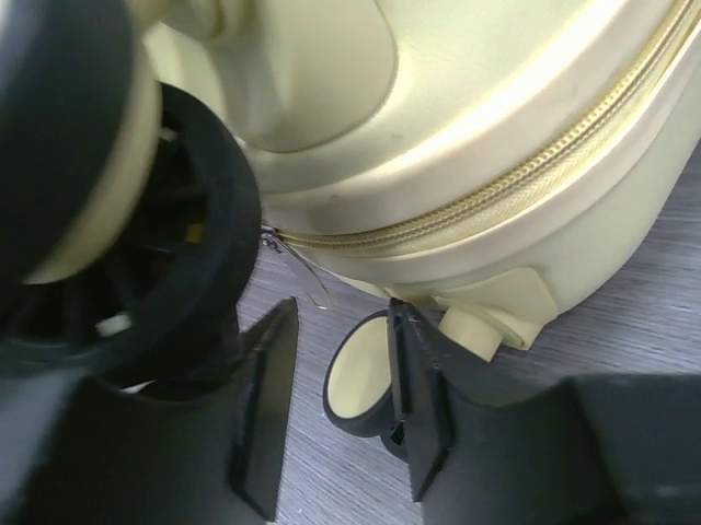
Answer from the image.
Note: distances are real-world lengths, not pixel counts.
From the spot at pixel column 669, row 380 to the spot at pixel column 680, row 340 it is 170 mm.
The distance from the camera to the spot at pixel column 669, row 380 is 35 mm.
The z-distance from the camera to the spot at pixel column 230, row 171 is 71 mm.
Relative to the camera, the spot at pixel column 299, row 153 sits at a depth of 99 mm.
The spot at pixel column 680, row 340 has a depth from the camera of 168 mm.
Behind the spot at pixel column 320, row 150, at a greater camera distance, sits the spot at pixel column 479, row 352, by 63 mm.
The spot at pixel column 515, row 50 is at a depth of 84 mm.
